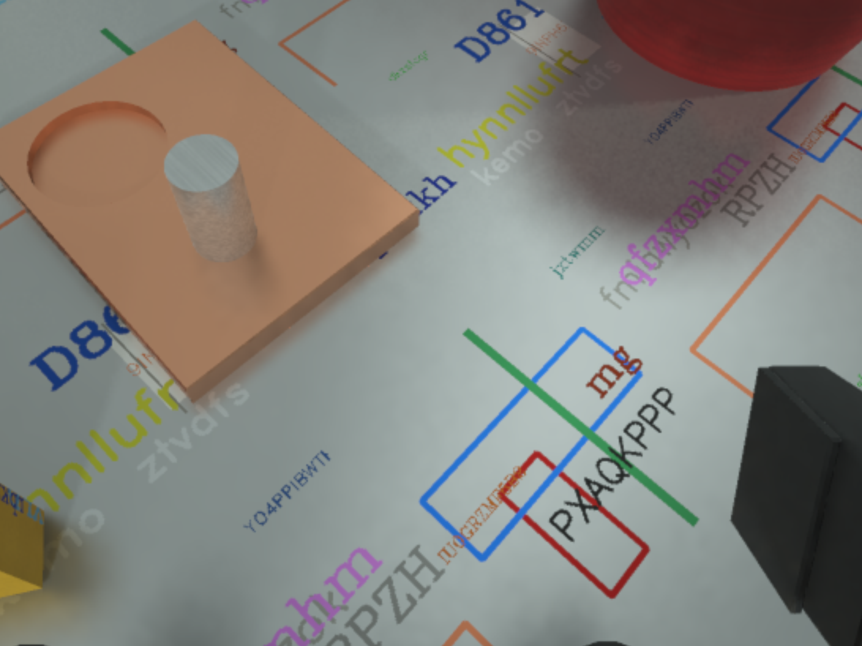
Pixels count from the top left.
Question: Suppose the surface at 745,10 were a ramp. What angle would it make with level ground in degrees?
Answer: 81

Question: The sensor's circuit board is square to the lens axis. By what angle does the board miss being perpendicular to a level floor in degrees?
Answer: 62

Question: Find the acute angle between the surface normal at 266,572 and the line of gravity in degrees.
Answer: 0

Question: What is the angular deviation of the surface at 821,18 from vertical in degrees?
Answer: 9

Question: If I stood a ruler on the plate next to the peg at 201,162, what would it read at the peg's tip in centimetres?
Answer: 3

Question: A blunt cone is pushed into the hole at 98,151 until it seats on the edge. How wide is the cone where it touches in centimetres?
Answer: 4

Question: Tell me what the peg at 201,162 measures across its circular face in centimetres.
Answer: 2

